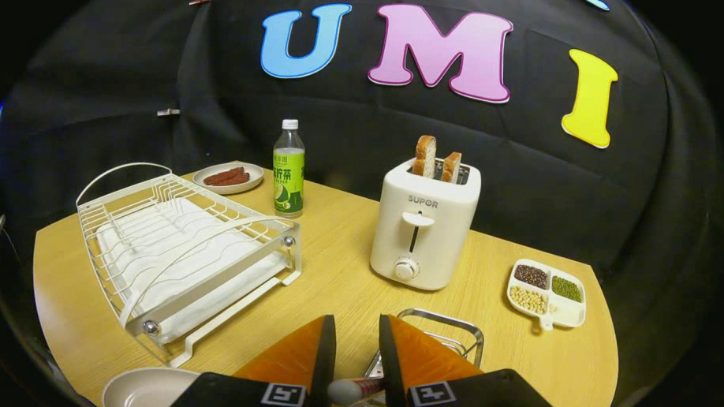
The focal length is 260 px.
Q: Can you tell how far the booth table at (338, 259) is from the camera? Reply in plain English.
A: In this image, the depth of the booth table at (338, 259) is roughly 39.6 centimetres.
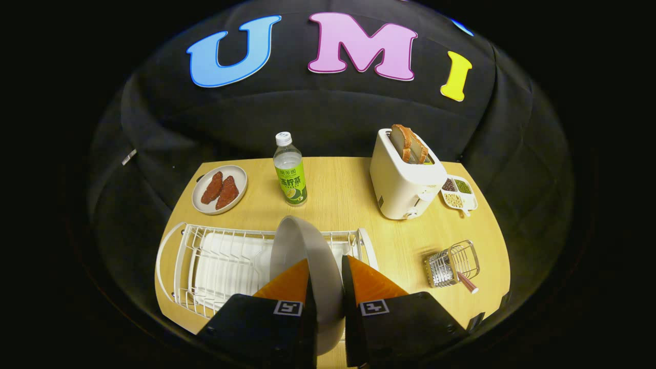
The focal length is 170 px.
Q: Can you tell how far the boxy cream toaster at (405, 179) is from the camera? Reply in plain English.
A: In this image, the depth of the boxy cream toaster at (405, 179) is roughly 29.2 centimetres.
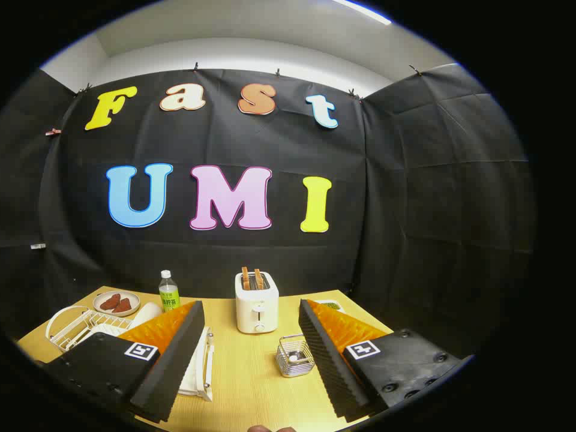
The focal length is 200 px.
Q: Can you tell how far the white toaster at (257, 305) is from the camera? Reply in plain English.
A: In this image, the depth of the white toaster at (257, 305) is roughly 46.4 centimetres.
